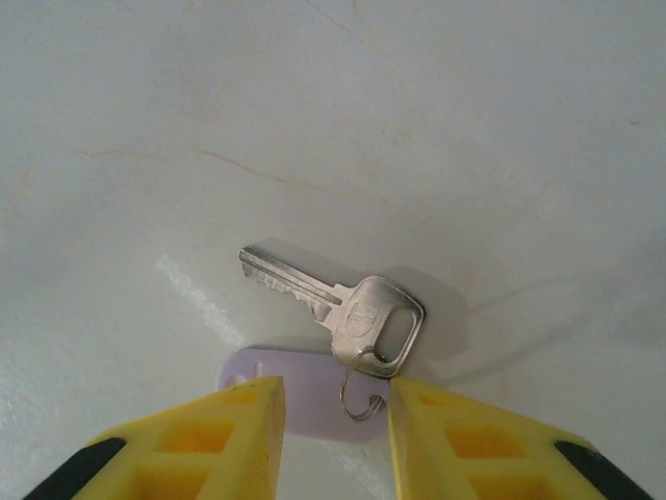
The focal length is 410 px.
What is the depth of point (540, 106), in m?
0.097
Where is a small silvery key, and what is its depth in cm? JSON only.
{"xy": [334, 302], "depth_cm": 11.0}
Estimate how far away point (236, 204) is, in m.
0.116
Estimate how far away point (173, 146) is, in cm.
12.0
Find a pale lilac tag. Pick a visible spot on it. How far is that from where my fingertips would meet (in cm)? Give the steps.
Where the fingertips would meet: at (336, 396), depth ~ 9.4 cm
Pale lilac tag: at (306, 406), depth ~ 11.3 cm
Forward = object depth - fingertip depth = 11.3 - 9.4 = 1.9 cm
Right of the fingertips ~ -0.8 cm
Down from the fingertips ~ 1.0 cm
Total distance = sqrt(forward**2 + right**2 + down**2) = sqrt(1.9**2 + (-0.8)**2 + 1.0**2) = 2.3 cm
